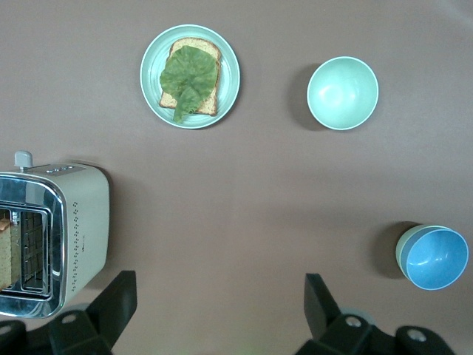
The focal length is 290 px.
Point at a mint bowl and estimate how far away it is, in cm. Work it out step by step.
Location: (342, 93)
Edge pixels: (342, 56), (342, 129)
Span in the image = 129 - 56 = 73 px
Real span ~ 13.7 cm
Distance = focal length * real span / span in the image = 290 * 13.7 / 73 = 54.4 cm
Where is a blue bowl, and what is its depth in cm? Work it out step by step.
Location: (437, 258)
Edge pixels: (432, 225), (432, 290)
Span in the image = 290 - 225 = 65 px
Real span ~ 13.9 cm
Distance = focal length * real span / span in the image = 290 * 13.9 / 65 = 62.0 cm
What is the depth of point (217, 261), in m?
0.66
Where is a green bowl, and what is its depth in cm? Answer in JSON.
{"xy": [399, 245], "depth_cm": 61.1}
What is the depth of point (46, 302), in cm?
49.2
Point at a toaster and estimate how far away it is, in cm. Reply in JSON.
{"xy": [52, 237], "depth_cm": 46.7}
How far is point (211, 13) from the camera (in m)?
0.57
